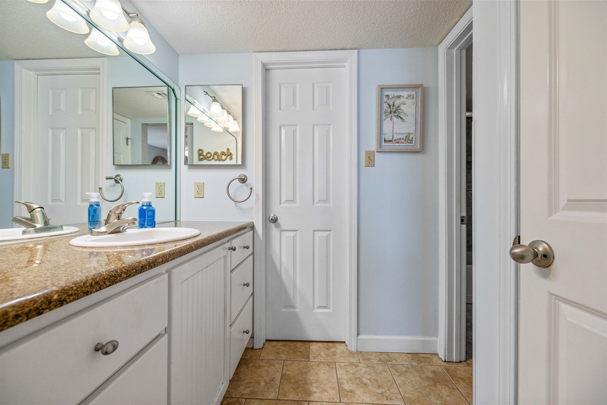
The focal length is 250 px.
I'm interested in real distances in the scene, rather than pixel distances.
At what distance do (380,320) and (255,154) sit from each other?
1443mm

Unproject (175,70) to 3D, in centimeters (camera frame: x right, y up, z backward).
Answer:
(-90, 93, -174)

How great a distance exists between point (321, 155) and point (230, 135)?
2.15 feet

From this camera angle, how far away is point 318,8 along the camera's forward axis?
1347 millimetres

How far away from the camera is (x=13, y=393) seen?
35 centimetres

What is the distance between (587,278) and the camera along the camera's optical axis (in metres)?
0.48

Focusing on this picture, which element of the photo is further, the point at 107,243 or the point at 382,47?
the point at 382,47

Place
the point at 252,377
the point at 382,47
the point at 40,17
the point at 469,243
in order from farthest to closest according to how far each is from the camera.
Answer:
the point at 469,243 → the point at 382,47 → the point at 252,377 → the point at 40,17

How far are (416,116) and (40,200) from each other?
1.95 m

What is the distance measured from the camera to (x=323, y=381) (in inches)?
54.6

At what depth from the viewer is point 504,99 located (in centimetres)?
70

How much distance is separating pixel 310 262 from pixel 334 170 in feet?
2.23

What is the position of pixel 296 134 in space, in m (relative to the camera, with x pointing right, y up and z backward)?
(-0.05, 0.49, -1.78)

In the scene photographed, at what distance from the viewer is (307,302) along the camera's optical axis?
5.87 ft

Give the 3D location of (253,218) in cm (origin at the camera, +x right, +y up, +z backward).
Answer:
(-36, -11, -176)

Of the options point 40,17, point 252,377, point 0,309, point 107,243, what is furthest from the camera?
point 252,377

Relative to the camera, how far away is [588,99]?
0.49m

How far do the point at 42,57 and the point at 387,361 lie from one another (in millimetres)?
2233

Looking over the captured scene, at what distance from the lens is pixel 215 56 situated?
1.77m

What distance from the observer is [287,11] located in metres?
1.37

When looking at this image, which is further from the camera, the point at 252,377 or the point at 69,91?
the point at 252,377

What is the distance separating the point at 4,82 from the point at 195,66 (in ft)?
3.89

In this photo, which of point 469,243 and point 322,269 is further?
point 469,243
